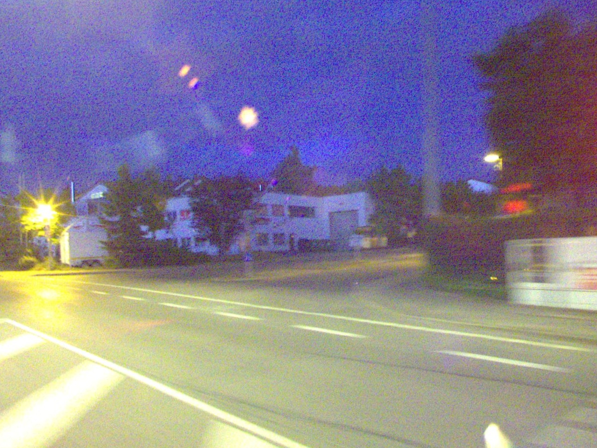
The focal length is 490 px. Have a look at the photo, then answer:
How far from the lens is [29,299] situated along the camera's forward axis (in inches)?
675

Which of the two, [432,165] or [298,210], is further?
[298,210]

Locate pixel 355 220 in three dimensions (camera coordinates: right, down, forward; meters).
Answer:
(6.82, -0.37, 58.82)

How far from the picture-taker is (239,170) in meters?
36.5

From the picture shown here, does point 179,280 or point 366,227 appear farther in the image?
point 366,227

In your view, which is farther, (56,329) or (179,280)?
(179,280)

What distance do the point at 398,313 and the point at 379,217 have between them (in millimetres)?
46948

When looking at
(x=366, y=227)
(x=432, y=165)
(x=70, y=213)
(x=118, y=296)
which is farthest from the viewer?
(x=366, y=227)

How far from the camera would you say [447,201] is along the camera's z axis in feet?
235

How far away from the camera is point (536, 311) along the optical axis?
9794 mm

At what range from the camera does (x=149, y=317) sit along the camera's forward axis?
1136 centimetres

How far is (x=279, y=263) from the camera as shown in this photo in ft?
121

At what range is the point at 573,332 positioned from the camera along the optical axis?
25.0 feet

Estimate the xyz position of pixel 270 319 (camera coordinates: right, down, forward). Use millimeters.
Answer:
(-593, 2004, 10613)

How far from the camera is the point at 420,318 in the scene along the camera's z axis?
10184 millimetres

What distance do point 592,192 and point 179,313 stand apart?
2389 cm

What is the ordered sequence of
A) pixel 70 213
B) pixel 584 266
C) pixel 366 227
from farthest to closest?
pixel 366 227
pixel 70 213
pixel 584 266

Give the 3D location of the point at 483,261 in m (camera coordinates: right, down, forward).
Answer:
(4.80, 0.95, 12.58)

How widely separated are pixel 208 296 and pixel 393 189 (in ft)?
138

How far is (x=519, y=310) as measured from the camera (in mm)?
9998

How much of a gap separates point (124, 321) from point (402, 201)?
4793 cm

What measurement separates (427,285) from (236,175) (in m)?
23.8

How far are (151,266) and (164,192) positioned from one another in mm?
4963
